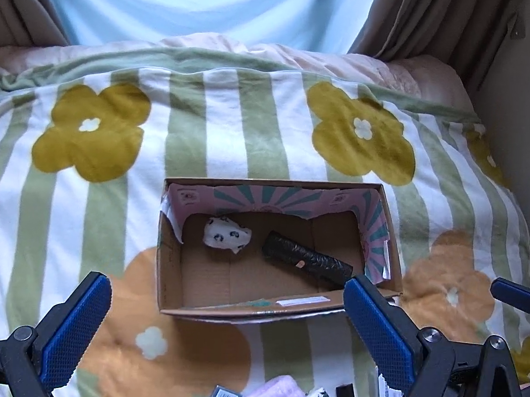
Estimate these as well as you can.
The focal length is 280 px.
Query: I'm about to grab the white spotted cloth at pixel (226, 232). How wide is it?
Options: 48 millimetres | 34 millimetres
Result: 48 millimetres
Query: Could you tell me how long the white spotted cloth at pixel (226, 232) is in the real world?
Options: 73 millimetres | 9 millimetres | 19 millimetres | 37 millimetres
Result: 73 millimetres
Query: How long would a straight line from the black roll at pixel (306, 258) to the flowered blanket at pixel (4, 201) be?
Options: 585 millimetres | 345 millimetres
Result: 585 millimetres
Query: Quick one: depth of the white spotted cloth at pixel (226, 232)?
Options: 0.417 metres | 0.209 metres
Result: 0.417 metres
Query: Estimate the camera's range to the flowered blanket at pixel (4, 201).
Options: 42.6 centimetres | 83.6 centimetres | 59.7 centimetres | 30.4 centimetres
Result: 42.6 centimetres
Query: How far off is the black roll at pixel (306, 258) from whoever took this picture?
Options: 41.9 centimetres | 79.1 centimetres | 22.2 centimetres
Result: 41.9 centimetres
